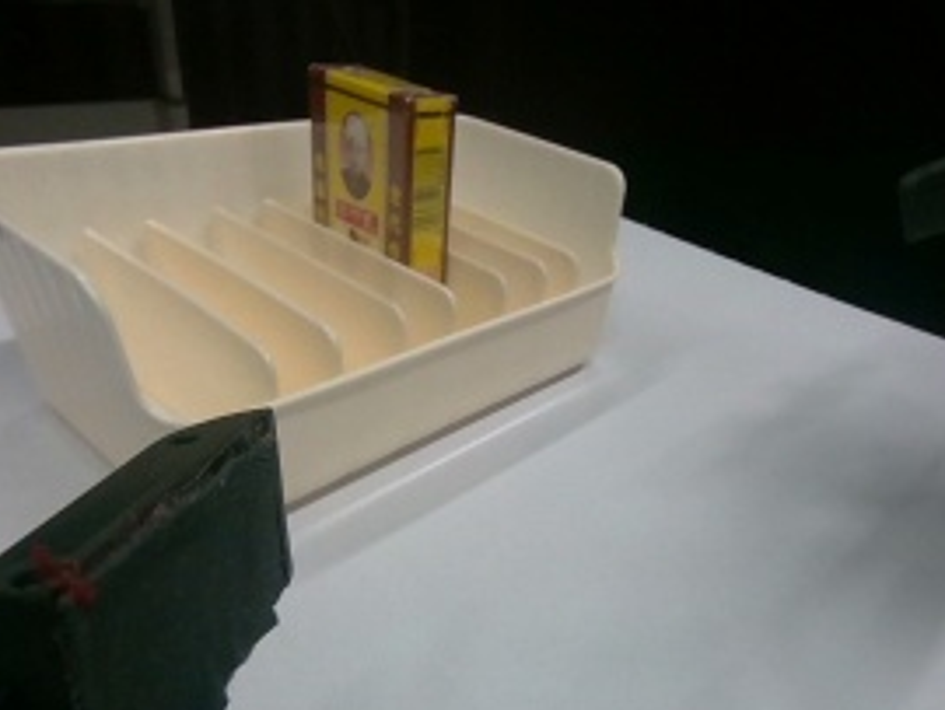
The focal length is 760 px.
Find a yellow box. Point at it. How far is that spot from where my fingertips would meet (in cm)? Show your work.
Where the fingertips would meet: pixel (635, 470), depth ≈ 11.4 cm
Yellow box: pixel (383, 117), depth ≈ 27.8 cm
Ahead = object depth - fingertip depth = 27.8 - 11.4 = 16.4 cm
Right of the fingertips ≈ -7.8 cm
Down from the fingertips ≈ -11.9 cm
Straight-line distance = √(ahead² + right² + down²) = √(16.4² + (-7.8)² + (-11.9)²) = 21.7 cm
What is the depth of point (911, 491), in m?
0.328
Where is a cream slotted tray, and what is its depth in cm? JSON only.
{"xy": [197, 306], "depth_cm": 24.9}
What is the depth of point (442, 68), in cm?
143.3
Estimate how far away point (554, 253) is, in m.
0.340
